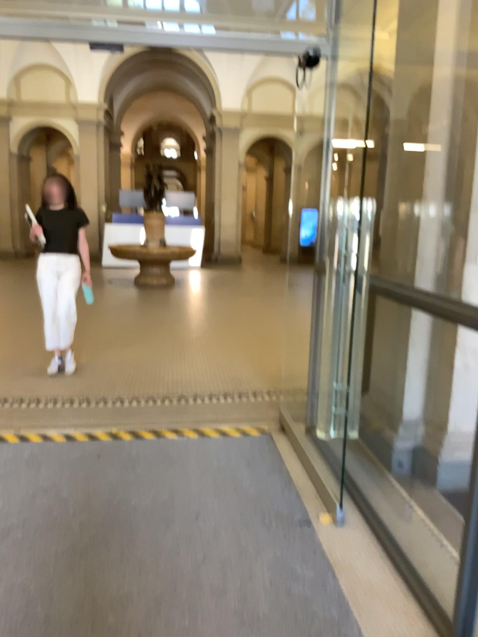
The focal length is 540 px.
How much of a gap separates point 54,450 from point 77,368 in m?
1.63

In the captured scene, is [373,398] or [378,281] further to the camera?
[373,398]

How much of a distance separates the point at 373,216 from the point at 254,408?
182 centimetres

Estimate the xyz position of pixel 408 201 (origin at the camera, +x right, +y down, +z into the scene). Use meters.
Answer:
(0.97, -0.67, 3.10)

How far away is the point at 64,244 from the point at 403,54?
10.1 feet

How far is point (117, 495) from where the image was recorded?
9.19 ft

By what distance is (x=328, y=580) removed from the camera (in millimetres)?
2178

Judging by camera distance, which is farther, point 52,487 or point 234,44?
point 234,44

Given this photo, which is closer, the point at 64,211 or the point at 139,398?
the point at 139,398

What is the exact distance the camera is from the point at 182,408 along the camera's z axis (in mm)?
4133

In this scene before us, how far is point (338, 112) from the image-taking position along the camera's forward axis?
339 centimetres

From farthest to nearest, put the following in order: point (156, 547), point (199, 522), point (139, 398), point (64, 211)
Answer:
point (64, 211)
point (139, 398)
point (199, 522)
point (156, 547)

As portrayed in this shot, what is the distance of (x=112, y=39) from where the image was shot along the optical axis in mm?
3121

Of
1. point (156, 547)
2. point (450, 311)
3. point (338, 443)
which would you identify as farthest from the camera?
point (338, 443)

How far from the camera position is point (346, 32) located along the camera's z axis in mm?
3252

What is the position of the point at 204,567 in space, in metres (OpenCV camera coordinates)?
(-0.15, 1.04, 2.23)

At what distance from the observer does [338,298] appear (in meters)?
2.56

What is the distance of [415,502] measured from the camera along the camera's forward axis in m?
2.83

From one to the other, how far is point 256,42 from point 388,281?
69.1 inches

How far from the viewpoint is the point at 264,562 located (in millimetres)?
2279

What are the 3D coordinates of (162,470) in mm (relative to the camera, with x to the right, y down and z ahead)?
(-451, 886, 3090)

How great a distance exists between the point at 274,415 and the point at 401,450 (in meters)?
1.11

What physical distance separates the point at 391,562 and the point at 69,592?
132 centimetres
